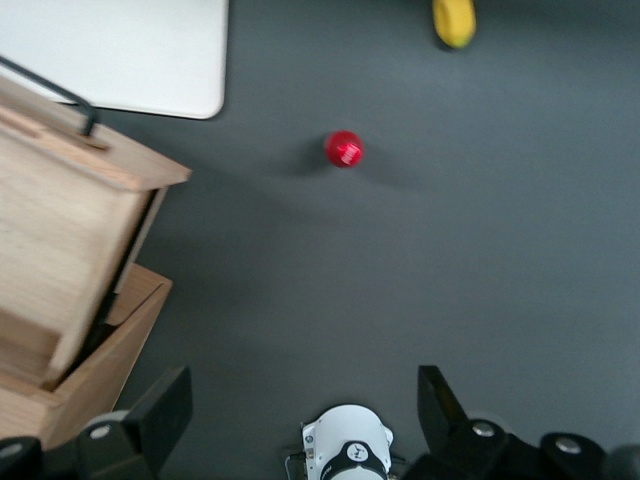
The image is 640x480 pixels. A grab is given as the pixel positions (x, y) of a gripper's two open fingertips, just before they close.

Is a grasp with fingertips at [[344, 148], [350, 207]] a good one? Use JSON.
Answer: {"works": false, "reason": "finger_hits_object"}

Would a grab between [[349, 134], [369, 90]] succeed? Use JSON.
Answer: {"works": false, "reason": "misses"}

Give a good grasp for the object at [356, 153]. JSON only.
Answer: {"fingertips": [[334, 173], [351, 130]]}

